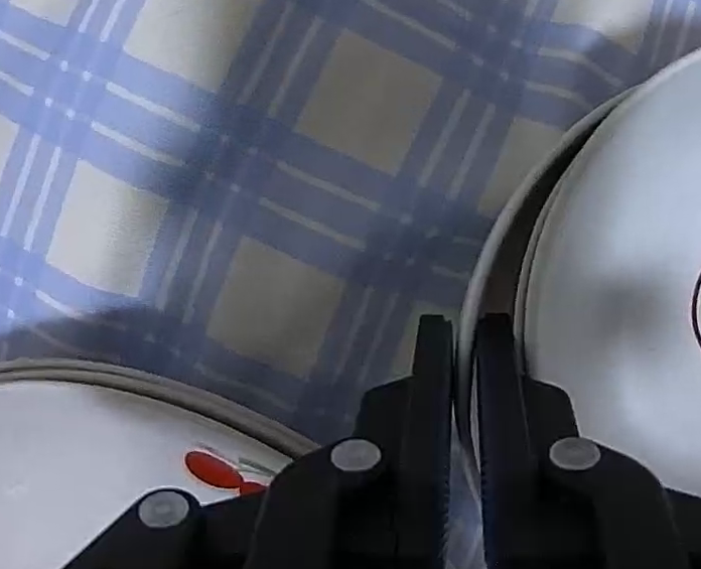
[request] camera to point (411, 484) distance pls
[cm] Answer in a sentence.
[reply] The distance between the lens and point (411, 484) is 8.1 cm.
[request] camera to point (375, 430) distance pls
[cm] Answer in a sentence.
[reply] The distance between the lens and point (375, 430) is 9.4 cm.
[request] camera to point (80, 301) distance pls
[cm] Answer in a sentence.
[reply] The distance between the lens and point (80, 301) is 15.5 cm.
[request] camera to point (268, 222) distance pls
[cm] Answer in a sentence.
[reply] The distance between the lens and point (268, 222) is 15.3 cm.
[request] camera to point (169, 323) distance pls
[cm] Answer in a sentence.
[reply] The distance between the lens and point (169, 323) is 15.6 cm.
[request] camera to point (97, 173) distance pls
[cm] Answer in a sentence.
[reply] The distance between the lens and point (97, 173) is 15.1 cm.
